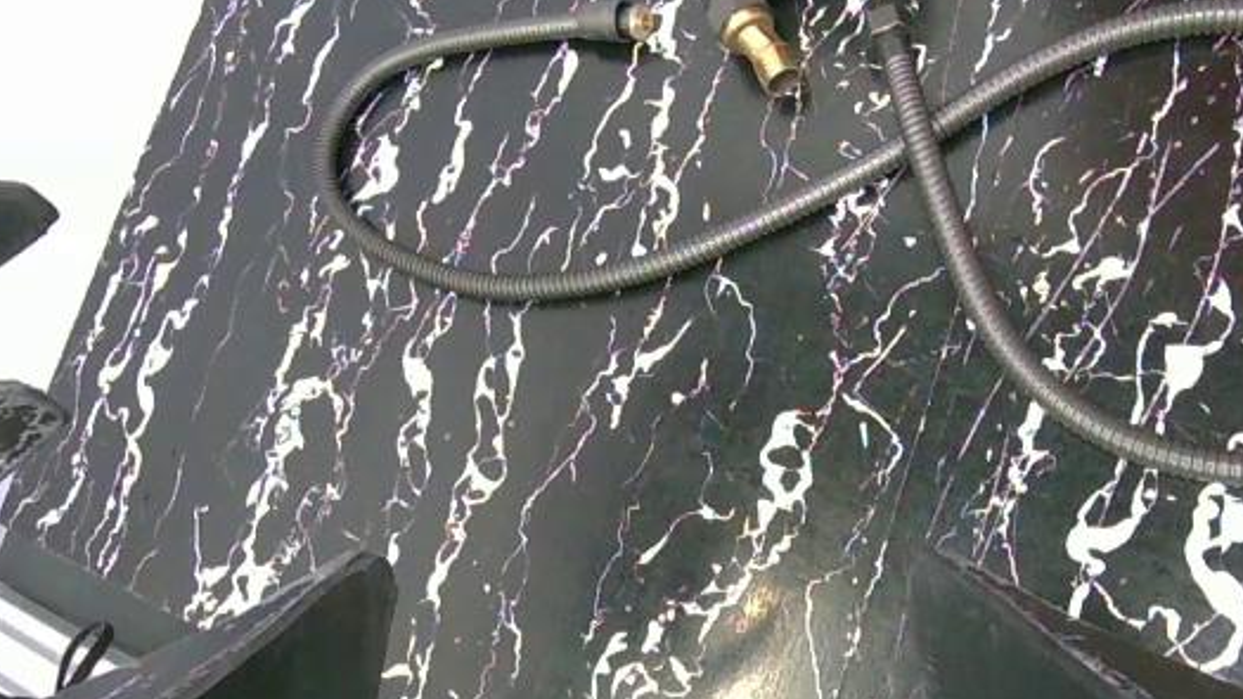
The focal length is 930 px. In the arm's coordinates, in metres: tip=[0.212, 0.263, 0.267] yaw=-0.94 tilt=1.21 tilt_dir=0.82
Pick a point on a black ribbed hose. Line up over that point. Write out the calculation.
Black ribbed hose: at (1194, 17)
Going straight down, the gripper lands at: (936, 668)
Offset right in the picture ≈ 0.128 m
Offset up in the picture ≈ 0.250 m
Picture right, in the arm's axes = (cos(yaw), sin(yaw)) = (cos(-0.94), sin(-0.94)) = (0.590, -0.808)
Picture up, in the arm's axes = (-sin(yaw), cos(yaw)) = (0.808, 0.590)
Move = offset right × picture right + offset up × picture up = 0.128 × (0.590, -0.808) + 0.250 × (0.808, 0.590) = (0.278, 0.044) m
New position = tip + move = (0.212, 0.263) + (0.278, 0.044) = (0.490, 0.307) m
Distance to move = √(0.278² + 0.044²) = 0.281 m
Already lined up (within 0.02 m)? 0.281 ≥ 0.02, so no
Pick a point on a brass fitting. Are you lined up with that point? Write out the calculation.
Brass fitting: at (751, 34)
Going straight down, the gripper lands at: (936, 668)
Offset right in the picture ≈ -0.051 m
Offset up in the picture ≈ 0.292 m
Picture right, in the arm's axes = (cos(yaw), sin(yaw)) = (cos(-0.94), sin(-0.94)) = (0.590, -0.808)
Picture up, in the arm's axes = (-sin(yaw), cos(yaw)) = (0.808, 0.590)
Move = offset right × picture right + offset up × picture up = -0.051 × (0.590, -0.808) + 0.292 × (0.808, 0.590) = (0.206, 0.213) m
New position = tip + move = (0.212, 0.263) + (0.206, 0.213) = (0.418, 0.476) m
Distance to move = √(0.206² + 0.213²) = 0.296 m
Lined up (within 0.02 m)? 0.296 ≥ 0.02, so no
